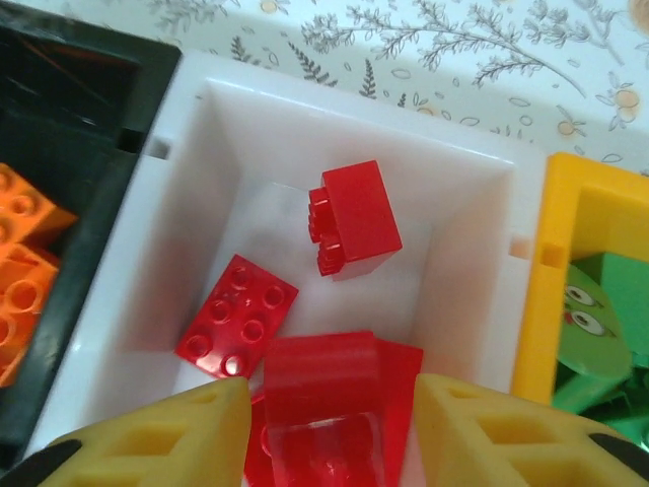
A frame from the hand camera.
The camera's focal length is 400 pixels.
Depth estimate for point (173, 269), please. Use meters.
0.136 meters.
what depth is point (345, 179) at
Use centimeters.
13.2 centimeters.
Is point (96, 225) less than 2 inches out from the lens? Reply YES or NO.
NO.
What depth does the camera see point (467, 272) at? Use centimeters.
13.7 centimeters.
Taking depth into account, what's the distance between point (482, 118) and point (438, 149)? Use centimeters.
10.8 centimeters.
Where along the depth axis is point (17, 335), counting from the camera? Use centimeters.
15.5 centimeters.
